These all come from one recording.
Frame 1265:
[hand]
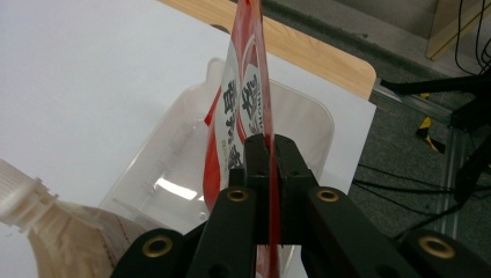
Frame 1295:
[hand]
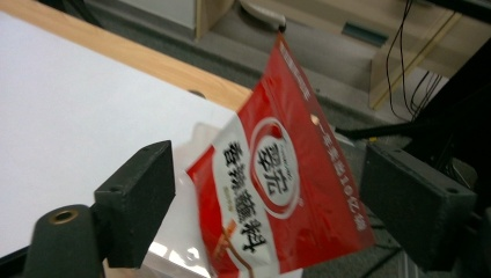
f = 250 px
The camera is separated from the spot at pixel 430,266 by 65 mm.
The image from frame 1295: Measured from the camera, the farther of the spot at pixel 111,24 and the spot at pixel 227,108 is the spot at pixel 111,24.
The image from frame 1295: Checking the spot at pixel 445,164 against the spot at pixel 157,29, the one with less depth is the spot at pixel 445,164.
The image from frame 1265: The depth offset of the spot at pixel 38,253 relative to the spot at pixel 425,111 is -1017 mm.
